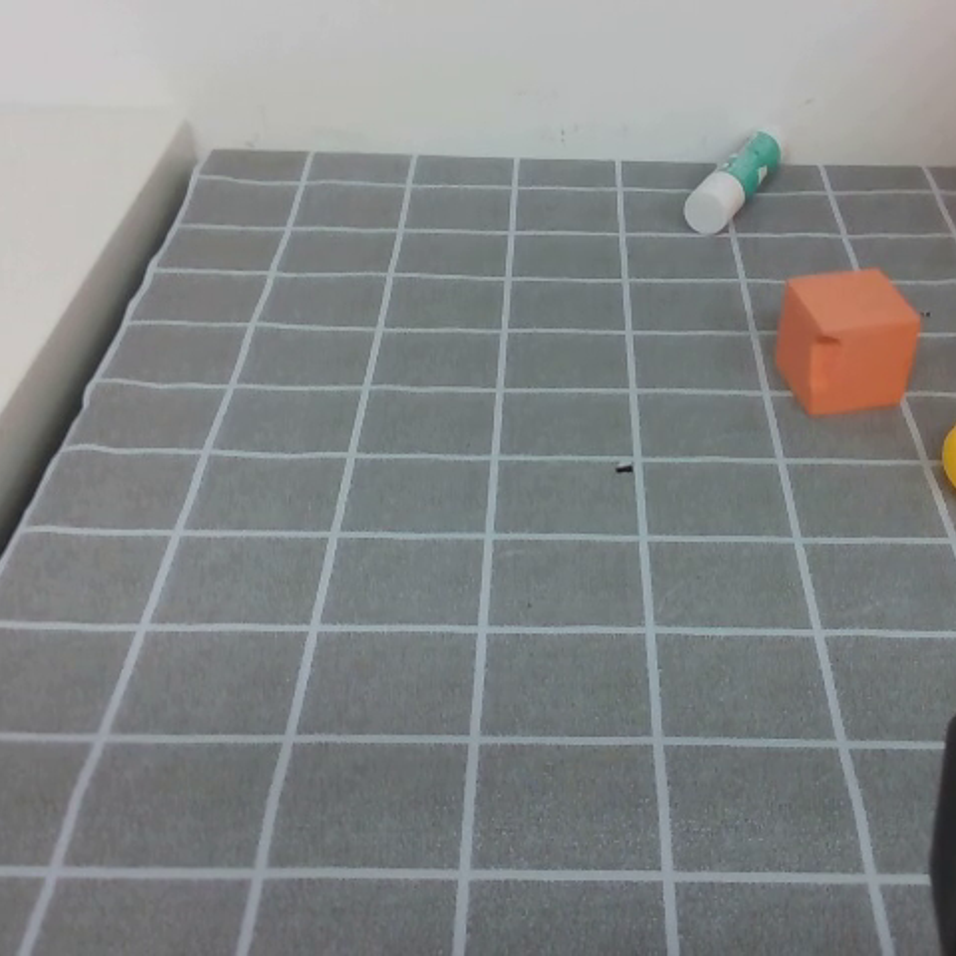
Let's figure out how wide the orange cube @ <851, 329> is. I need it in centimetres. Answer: 5.1
